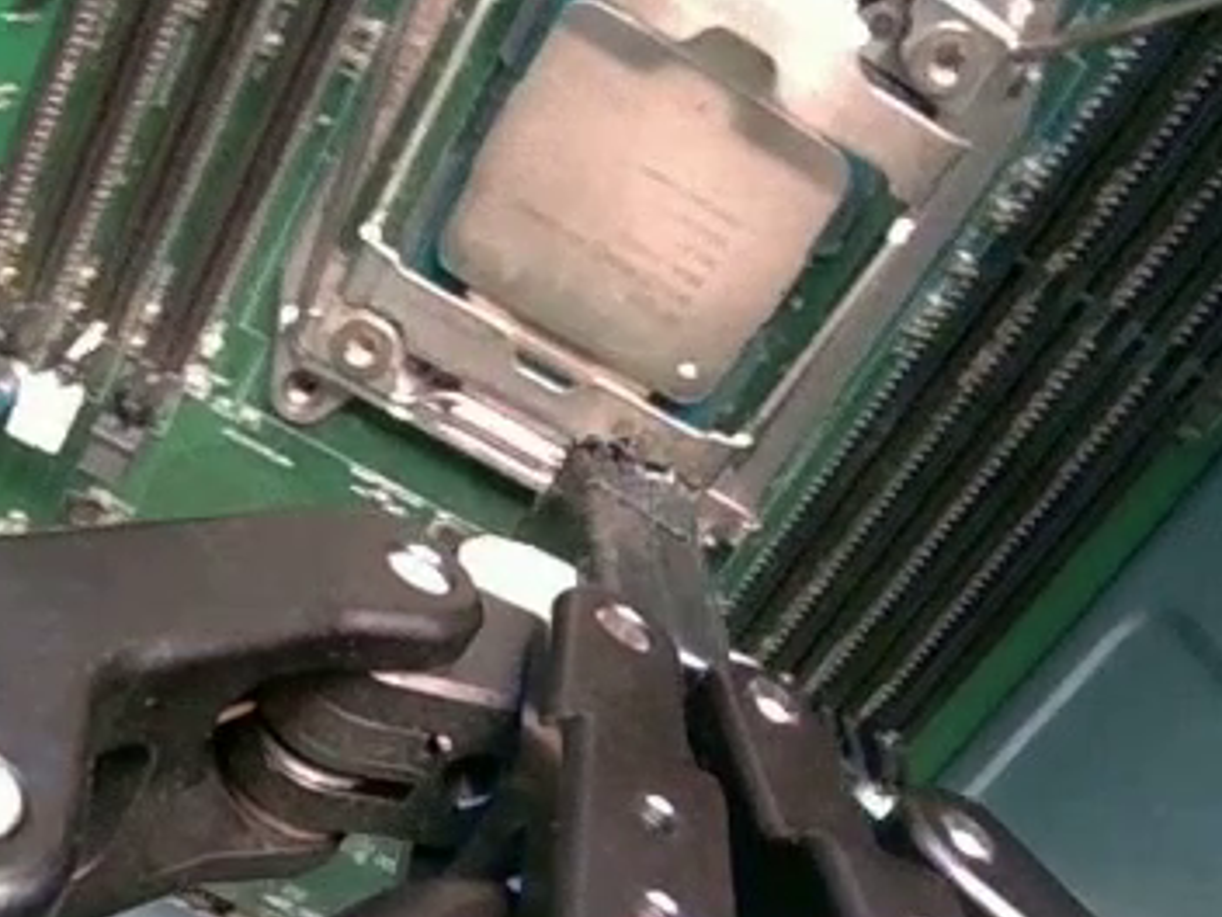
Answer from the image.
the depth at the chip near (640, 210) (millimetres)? The depth is 177 mm.
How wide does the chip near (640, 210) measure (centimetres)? 4 cm, roughly.
